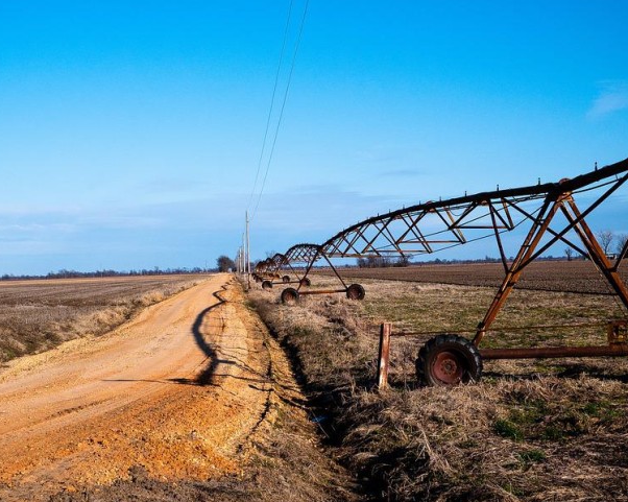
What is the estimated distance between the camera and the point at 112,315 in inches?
1302

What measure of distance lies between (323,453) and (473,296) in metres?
33.2

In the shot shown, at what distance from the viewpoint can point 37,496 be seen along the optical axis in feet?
20.7

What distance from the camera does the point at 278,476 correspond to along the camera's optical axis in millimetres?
8023

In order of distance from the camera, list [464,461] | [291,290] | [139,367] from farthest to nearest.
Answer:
1. [291,290]
2. [139,367]
3. [464,461]

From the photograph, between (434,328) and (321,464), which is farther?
(434,328)

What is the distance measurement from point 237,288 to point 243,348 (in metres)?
46.6

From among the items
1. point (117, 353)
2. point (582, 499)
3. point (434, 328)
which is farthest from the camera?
point (434, 328)

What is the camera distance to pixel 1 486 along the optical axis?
6489 millimetres

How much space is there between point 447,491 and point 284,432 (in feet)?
13.0

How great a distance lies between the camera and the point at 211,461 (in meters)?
8.34

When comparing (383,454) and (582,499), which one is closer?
(582,499)

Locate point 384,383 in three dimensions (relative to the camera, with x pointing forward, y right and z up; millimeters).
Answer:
(12066, 1395, -2797)

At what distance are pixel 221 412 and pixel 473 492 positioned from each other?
18.4 feet

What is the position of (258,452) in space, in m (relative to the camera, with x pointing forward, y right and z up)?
(8.96, -0.94, -3.25)

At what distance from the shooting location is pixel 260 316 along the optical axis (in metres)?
33.8

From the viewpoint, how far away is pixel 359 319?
82.8ft

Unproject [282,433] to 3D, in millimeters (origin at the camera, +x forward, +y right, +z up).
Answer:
(10311, -643, -3378)

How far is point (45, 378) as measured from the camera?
1432cm

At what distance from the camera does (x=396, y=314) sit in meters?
29.4

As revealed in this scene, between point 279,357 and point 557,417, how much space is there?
10.9m

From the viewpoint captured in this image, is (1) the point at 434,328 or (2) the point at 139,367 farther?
(1) the point at 434,328

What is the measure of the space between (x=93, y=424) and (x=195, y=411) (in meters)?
2.03
